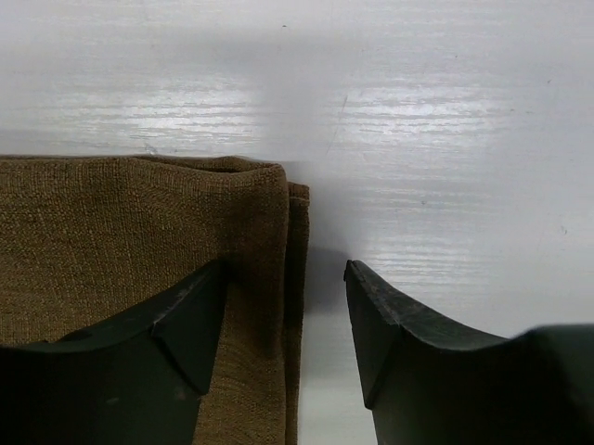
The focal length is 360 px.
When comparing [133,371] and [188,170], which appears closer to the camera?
[133,371]

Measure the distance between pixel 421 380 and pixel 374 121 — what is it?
0.328 ft

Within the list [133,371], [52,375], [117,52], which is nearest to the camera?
[52,375]

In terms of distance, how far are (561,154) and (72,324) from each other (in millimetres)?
208

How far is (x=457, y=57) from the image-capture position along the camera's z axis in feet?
0.43

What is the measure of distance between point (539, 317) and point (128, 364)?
0.17 metres

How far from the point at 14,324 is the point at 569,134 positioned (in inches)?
9.20

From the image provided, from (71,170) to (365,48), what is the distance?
0.366ft

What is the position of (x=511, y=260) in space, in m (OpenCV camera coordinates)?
(0.090, 0.014, 0.152)

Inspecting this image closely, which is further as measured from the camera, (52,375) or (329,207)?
(329,207)

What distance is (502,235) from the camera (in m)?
0.15

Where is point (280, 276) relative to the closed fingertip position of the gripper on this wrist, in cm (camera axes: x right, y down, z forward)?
(-0.1, 0.3, -0.9)

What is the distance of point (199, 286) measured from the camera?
113 millimetres

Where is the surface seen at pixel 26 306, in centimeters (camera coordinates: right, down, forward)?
(-11.0, 3.2, 14.4)

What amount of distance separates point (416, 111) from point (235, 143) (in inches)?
2.71

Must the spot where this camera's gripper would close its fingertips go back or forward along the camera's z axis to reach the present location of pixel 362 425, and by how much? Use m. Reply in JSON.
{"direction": "forward", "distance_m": 0.023}

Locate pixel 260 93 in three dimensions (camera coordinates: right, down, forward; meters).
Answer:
(-0.014, -0.049, 0.132)

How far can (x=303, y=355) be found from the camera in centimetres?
16.2

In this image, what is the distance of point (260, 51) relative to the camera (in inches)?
5.06

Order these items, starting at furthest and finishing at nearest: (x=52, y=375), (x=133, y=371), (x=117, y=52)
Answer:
(x=117, y=52) → (x=133, y=371) → (x=52, y=375)

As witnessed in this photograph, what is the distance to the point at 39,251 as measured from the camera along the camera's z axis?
0.442 ft

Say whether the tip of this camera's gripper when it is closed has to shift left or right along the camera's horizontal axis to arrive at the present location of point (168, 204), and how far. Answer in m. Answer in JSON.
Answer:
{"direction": "left", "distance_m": 0.042}

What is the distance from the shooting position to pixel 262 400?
15.9cm

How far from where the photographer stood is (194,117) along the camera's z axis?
5.28 inches

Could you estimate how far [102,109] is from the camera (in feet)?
0.43

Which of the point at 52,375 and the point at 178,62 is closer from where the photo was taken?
the point at 52,375

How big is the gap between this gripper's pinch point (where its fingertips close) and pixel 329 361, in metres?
0.05
